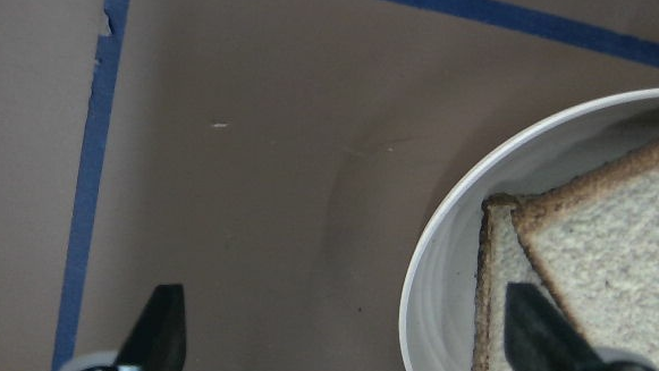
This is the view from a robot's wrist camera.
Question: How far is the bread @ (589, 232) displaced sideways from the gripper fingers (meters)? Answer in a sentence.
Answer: For the fingers to line up with the bread @ (589, 232), the hand should shift 0.103 m right.

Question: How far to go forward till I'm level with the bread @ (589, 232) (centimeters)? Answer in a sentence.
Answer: Projected onto the approach axis, the distance from the fingertips to the bread @ (589, 232) comes to 5.0 cm.

